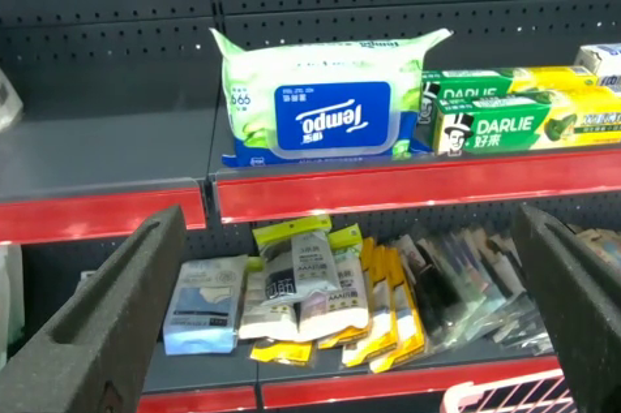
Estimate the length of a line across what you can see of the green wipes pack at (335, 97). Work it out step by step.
Real span ≈ 17.4 cm
Edge pixels: (226, 98), (421, 97)
Span in pixels = √((421 - 226)² + (98 - 97)²) = 195 px
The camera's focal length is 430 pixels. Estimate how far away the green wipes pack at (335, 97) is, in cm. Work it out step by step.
Depth = focal length × real span / span in pixels = 430 × 17.4 / 195 = 38.4 cm
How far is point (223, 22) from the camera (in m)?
0.583
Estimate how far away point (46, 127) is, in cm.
48.5
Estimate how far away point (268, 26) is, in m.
0.593
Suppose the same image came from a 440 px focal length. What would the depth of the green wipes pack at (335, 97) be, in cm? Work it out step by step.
Depth = focal length × real span / span in pixels = 440 × 17.4 / 195 = 39.3 cm
